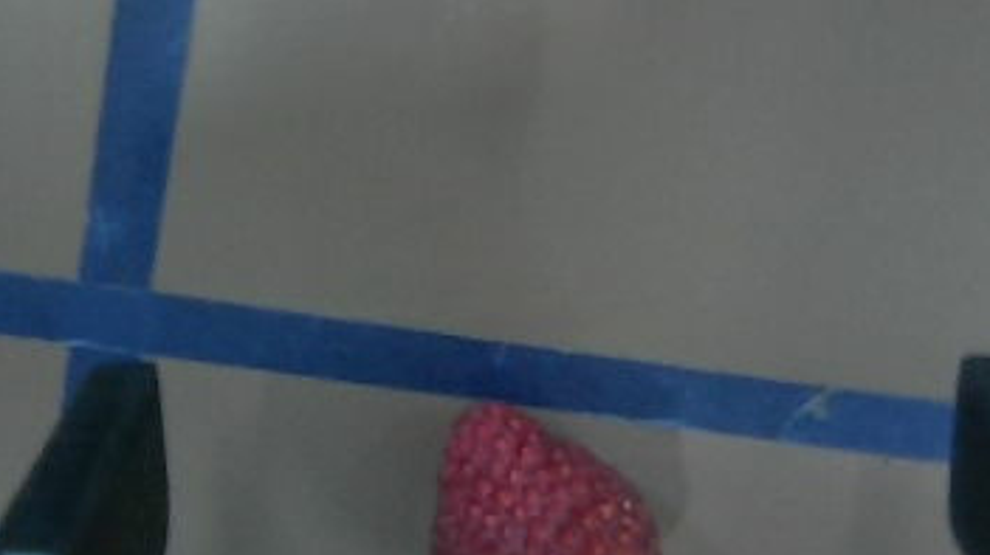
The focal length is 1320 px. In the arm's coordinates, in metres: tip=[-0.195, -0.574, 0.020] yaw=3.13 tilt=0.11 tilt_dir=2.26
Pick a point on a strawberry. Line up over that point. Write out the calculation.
Strawberry: at (545, 550)
Going straight down, the gripper lands at: (532, 312)
Error right in the image ≈ -0.002 m
Error up in the image ≈ -0.022 m
Image right, in the arm's axes = (cos(yaw), sin(yaw)) = (cos(3.13), sin(3.13)) = (-1.000, 0.012)
Image up, in the arm's axes = (-sin(yaw), cos(yaw)) = (-0.012, -1.000)
Move = error right * image right + error up * image up = -0.002 * (-1.000, 0.012) + (-0.022) * (-0.012, -1.000) = (0.002, 0.022) m
New position = tip + move = (-0.195, -0.574) + (0.002, 0.022) = (-0.193, -0.552) m
Length of the move = sqrt(0.002^2 + 0.022^2) = 0.022 m
Lined up already (within 0.02 m)? 0.022 >= 0.02, so no
